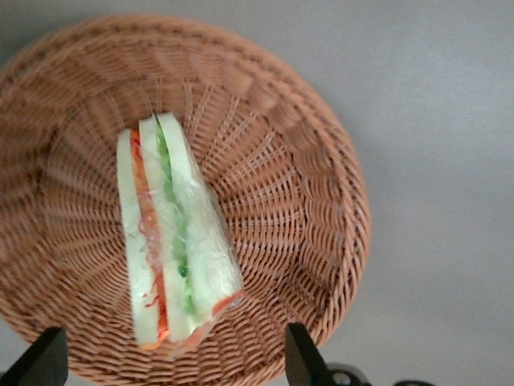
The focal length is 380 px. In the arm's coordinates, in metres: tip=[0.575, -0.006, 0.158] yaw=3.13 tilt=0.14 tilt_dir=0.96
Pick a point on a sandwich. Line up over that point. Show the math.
Sandwich: pixel (173, 234)
Going straight down, the gripper lands at: (216, 248)
Error right in the image: about -0.024 m
Error up in the image: about 0.010 m
Image right, in the arm's axes = (cos(yaw), sin(yaw)) = (cos(3.13), sin(3.13)) = (-1.000, 0.012)
Image up, in the arm's axes = (-sin(yaw), cos(yaw)) = (-0.012, -1.000)
Move = error right * image right + error up * image up = -0.024 * (-1.000, 0.012) + 0.010 * (-0.012, -1.000) = (0.024, -0.010) m
New position = tip + move = (0.575, -0.006) + (0.024, -0.010) = (0.599, -0.016) m
Length of the move = sqrt(0.024^2 + (-0.010)^2) = 0.026 m
Already lined up (within 0.02 m)? 0.026 >= 0.02, so no
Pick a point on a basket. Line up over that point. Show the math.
Basket: pixel (306, 192)
Going straight down, the gripper lands at: (216, 248)
Error right in the image: about 0.060 m
Error up in the image: about 0.010 m
Image right, in the arm's axes = (cos(yaw), sin(yaw)) = (cos(3.13), sin(3.13)) = (-1.000, 0.012)
Image up, in the arm's axes = (-sin(yaw), cos(yaw)) = (-0.012, -1.000)
Move = error right * image right + error up * image up = 0.060 * (-1.000, 0.012) + 0.010 * (-0.012, -1.000) = (-0.060, -0.009) m
New position = tip + move = (0.575, -0.006) + (-0.060, -0.009) = (0.515, -0.015) m
Length of the move = sqrt((-0.060)^2 + (-0.009)^2) = 0.061 m
Already lined up (within 0.02 m)? 0.061 >= 0.02, so no
